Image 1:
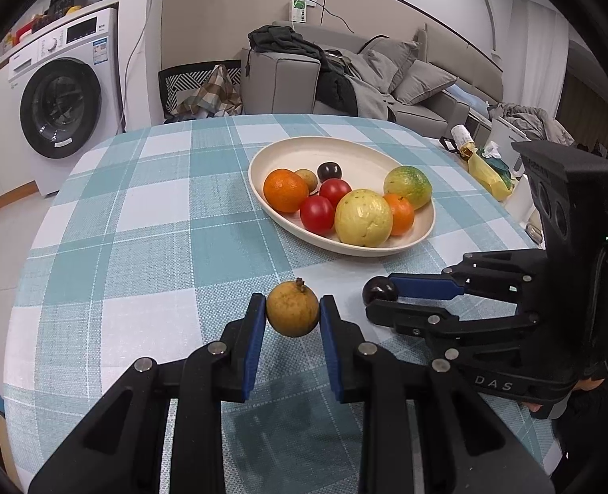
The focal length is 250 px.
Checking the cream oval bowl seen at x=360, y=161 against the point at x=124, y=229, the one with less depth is the point at x=124, y=229.
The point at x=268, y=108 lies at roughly 88.1 centimetres from the camera.
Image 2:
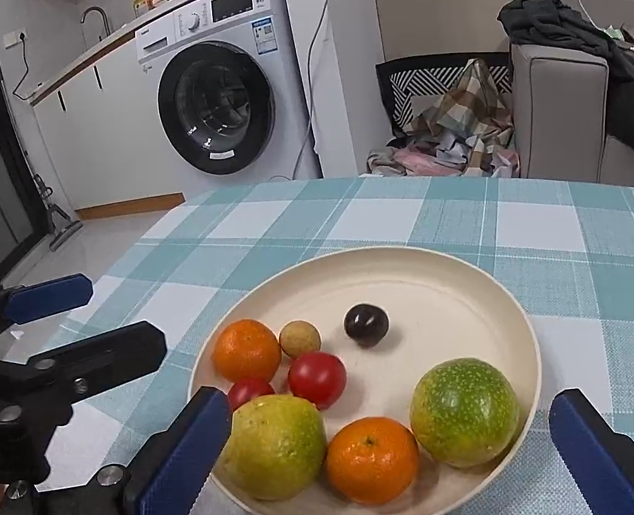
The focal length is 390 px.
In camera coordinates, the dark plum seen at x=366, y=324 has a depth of 21.9 centimetres.
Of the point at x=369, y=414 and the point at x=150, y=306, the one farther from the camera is the point at x=150, y=306.
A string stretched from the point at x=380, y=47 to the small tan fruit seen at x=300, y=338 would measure 150.9 centimetres.
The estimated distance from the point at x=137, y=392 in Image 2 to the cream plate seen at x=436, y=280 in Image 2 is 23.2 centimetres.
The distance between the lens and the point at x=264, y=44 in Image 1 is 75.9 centimetres.
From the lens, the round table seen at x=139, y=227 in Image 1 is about 18.7 centimetres away.
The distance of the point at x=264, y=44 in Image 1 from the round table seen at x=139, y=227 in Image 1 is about 100.5 centimetres.
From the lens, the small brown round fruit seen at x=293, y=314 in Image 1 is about 10.9 centimetres away.
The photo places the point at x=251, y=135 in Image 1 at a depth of 33.8 centimetres.
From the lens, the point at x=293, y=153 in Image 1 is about 28.5 centimetres away.
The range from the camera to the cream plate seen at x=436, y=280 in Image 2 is 25.0 centimetres.
